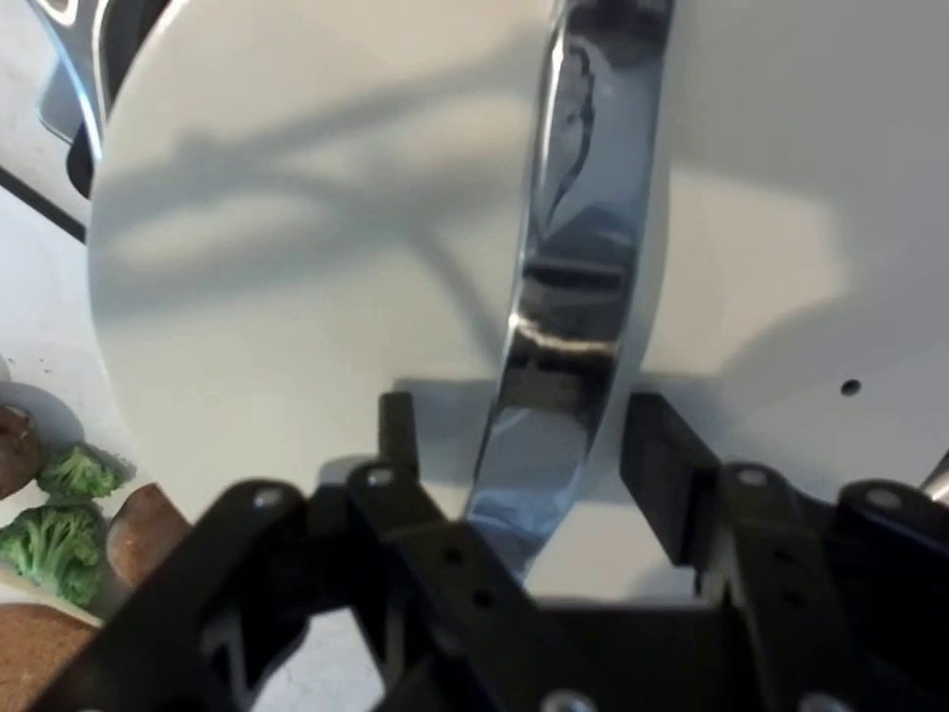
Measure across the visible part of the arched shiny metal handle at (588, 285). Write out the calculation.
True size ≈ 2.1 cm
Endpoints: (517, 273), (632, 293)
Size in the image = √((632 - 517)² + (293 - 273)²) = 117 px
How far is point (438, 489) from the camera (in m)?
0.173
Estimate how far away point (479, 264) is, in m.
0.146
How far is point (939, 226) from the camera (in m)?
0.142
